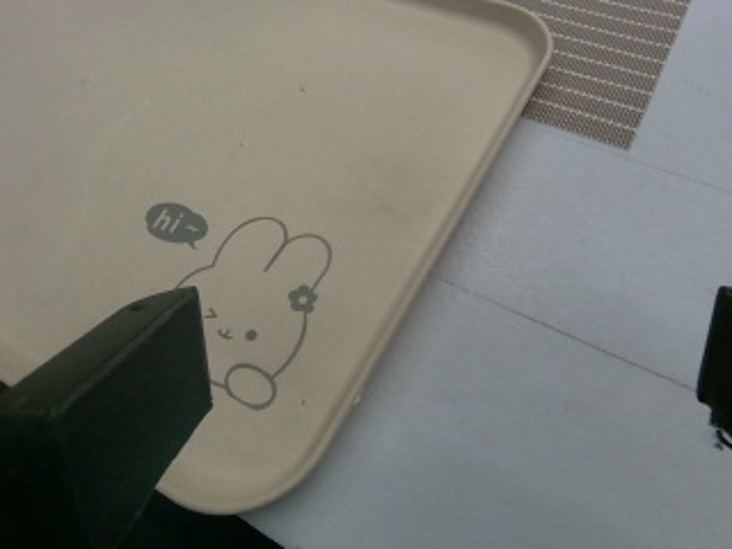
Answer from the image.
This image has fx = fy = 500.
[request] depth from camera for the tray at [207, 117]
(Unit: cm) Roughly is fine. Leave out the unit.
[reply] 26
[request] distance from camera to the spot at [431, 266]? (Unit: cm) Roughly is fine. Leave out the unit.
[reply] 19
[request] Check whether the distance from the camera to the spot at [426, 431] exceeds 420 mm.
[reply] no
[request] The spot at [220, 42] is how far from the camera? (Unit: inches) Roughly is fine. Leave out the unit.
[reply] 11
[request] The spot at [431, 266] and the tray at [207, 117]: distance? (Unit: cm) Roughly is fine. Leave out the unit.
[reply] 15
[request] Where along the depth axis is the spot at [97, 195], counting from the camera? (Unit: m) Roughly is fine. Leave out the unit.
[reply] 0.24
